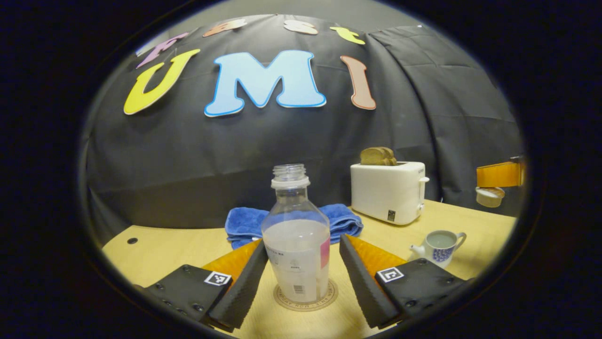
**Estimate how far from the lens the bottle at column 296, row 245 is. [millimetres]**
108 mm

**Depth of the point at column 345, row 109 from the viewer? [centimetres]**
43.5 cm

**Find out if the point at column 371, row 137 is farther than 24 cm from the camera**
yes

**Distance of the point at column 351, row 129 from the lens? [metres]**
0.447 m

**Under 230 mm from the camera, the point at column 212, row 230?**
no

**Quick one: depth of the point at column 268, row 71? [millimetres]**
355 mm

